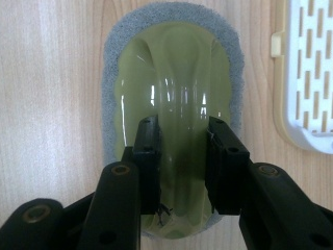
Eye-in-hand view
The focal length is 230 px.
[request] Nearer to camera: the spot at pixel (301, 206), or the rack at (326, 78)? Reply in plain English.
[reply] Looking at the spot at pixel (301, 206) and the rack at (326, 78), what sits nearer the lens is the spot at pixel (301, 206).
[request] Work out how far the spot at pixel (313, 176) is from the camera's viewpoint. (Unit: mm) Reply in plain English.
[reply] From where the picture was taken, the spot at pixel (313, 176) is about 206mm away.
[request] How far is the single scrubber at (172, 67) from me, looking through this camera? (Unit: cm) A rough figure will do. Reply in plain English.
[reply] Measured from the camera, the single scrubber at (172, 67) is 9cm away.
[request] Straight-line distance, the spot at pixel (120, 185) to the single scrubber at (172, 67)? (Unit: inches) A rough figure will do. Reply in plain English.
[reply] Between the spot at pixel (120, 185) and the single scrubber at (172, 67), the distance is 2in.
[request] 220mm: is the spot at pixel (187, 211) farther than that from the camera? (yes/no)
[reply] no
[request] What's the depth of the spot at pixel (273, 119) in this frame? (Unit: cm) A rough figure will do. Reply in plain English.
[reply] The estimated depth of the spot at pixel (273, 119) from the camera is 19cm.
